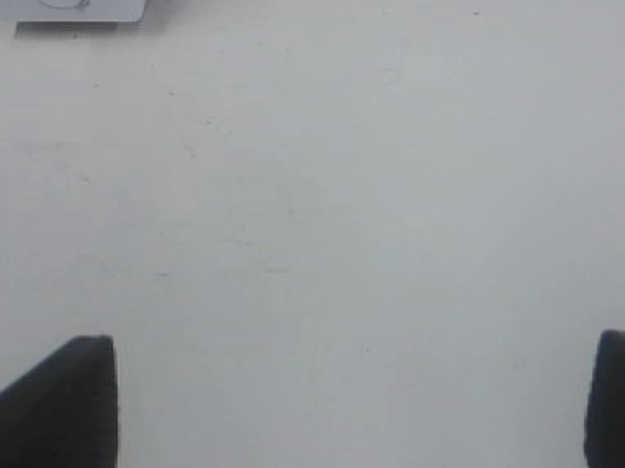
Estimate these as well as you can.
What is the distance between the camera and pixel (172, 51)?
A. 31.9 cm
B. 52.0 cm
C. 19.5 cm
B
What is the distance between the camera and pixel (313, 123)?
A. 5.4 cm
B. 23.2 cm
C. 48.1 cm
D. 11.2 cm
C
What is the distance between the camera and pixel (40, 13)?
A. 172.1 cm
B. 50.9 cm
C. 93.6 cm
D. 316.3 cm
B
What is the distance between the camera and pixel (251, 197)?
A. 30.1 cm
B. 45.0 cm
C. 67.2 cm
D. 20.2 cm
B
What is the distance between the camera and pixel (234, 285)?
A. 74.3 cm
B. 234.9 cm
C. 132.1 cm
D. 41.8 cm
D
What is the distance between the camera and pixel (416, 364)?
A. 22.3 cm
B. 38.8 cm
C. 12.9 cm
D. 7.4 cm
B
